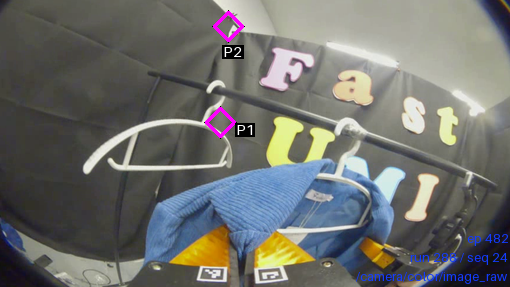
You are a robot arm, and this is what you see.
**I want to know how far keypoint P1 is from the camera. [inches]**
Around 43.8 in.

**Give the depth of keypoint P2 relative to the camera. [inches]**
Around 46.3 in.

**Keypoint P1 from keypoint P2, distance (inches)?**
Around 34.8 in.

